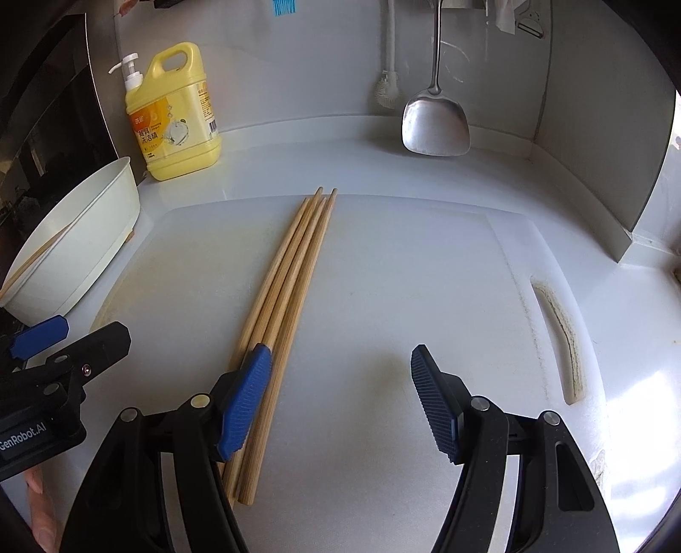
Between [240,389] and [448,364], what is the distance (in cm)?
10.0

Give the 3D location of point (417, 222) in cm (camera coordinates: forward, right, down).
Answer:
(19.7, 6.0, -5.4)

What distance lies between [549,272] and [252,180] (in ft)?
1.063

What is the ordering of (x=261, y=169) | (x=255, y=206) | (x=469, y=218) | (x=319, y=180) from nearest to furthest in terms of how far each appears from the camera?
(x=469, y=218) < (x=255, y=206) < (x=319, y=180) < (x=261, y=169)

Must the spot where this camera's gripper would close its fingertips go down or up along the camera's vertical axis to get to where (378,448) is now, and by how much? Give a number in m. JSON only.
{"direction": "down", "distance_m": 0.034}

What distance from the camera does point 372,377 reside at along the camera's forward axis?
0.123 meters

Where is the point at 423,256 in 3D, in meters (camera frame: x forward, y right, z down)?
(0.173, 0.056, -0.023)

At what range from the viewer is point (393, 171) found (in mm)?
278

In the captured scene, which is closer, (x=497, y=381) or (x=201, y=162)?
(x=497, y=381)

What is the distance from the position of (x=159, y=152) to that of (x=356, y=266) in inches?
14.76

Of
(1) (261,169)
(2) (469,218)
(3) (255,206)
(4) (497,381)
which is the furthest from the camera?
(1) (261,169)

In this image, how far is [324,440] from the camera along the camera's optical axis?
0.104 meters

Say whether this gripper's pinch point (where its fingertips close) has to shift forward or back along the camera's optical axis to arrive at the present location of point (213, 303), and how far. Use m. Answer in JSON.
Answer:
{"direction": "forward", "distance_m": 0.027}

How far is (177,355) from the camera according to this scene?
0.132 metres

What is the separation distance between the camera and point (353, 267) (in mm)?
169

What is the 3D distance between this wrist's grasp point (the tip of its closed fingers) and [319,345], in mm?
16

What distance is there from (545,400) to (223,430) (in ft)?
0.511

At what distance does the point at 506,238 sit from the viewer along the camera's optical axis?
0.186 meters

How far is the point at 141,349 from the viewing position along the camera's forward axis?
0.135m

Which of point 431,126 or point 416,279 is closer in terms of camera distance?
point 416,279

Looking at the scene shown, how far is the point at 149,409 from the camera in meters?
0.110

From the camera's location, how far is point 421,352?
0.104 m

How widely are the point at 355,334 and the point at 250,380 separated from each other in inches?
2.51

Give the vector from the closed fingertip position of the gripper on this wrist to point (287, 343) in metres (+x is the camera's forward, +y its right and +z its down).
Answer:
(0.003, -0.029, -0.009)

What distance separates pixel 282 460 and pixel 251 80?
46.2 cm

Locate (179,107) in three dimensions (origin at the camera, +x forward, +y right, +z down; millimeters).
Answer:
(246, -229, -257)

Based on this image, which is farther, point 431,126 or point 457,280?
point 431,126
